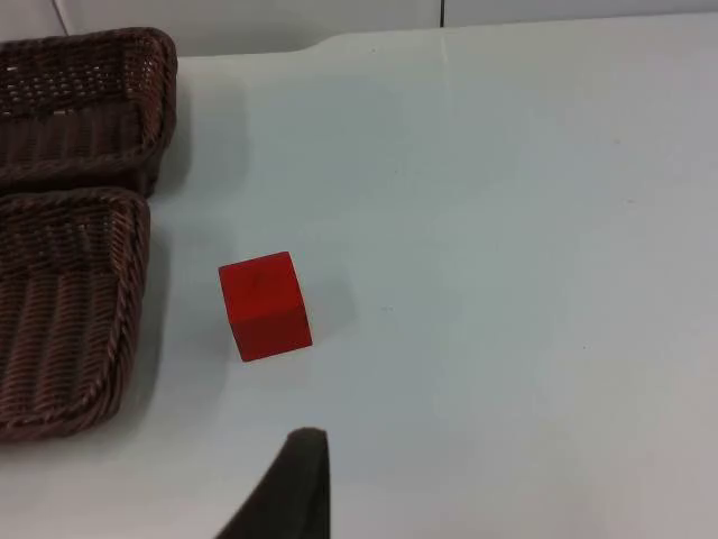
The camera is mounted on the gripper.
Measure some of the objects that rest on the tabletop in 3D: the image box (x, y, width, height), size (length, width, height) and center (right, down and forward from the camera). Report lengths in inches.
1. red cube: [219, 253, 93, 109], [1.9, 1.9, 1.9], [-2.5, 1.1, 18.2] in

